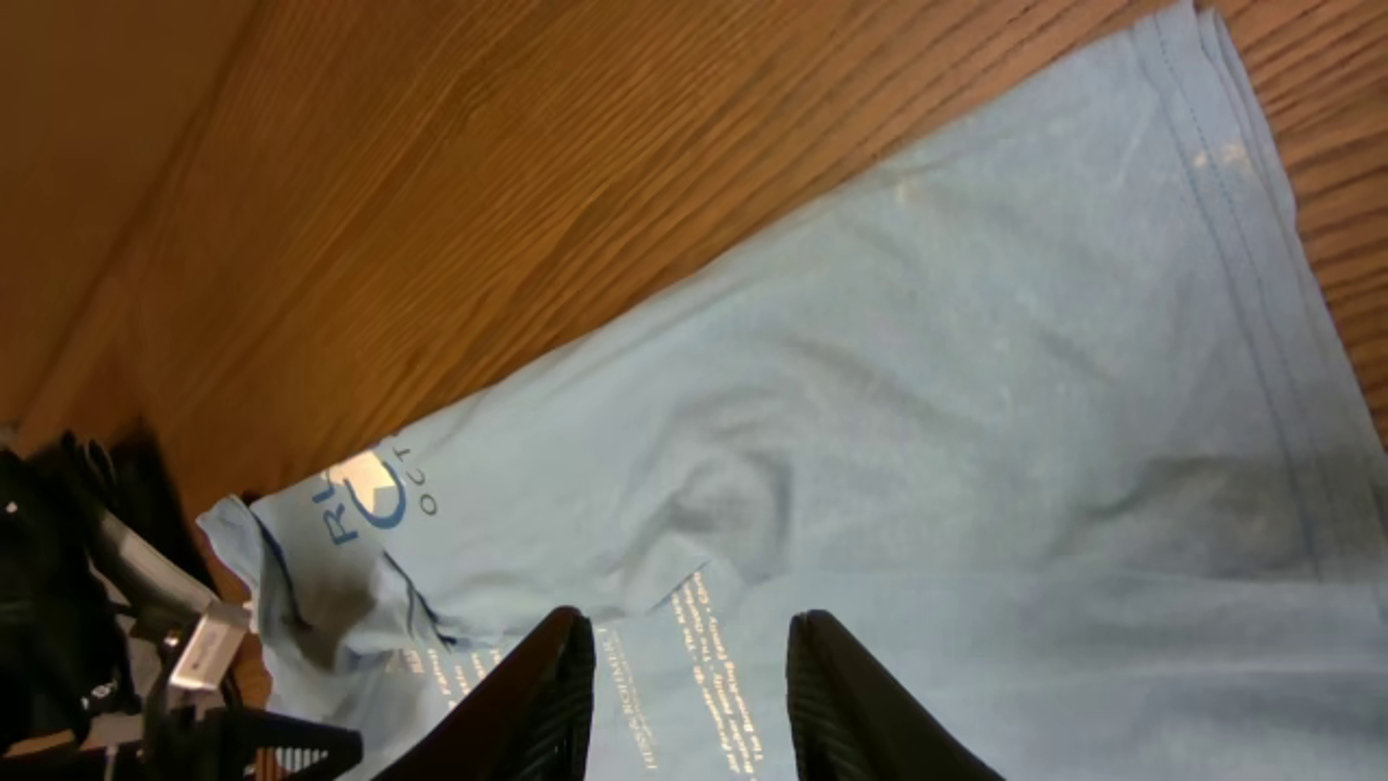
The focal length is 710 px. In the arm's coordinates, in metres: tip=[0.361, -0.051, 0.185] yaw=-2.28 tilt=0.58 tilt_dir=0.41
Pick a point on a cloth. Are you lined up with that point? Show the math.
Cloth: at (981, 426)
Where the gripper would land: (956, 400)
Gap right in the image ≈ 0.010 m
Gap up in the image ≈ -0.009 m
Image right, in the arm's axes = (cos(yaw), sin(yaw)) = (cos(-2.28), sin(-2.28)) = (-0.651, -0.759)
Image up, in the arm's axes = (-sin(yaw), cos(yaw)) = (0.759, -0.651)
Move = gap right × image right + gap up × image up = 0.010 × (-0.651, -0.759) + (-0.009) × (0.759, -0.651) = (-0.013, -0.002) m
New position = tip + move = (0.361, -0.051) + (-0.013, -0.002) = (0.348, -0.053) m
Length of the move = √((-0.013)² + (-0.002)²) = 0.013 m
Lined up (within 0.02 m)? 0.013 < 0.02, so yes
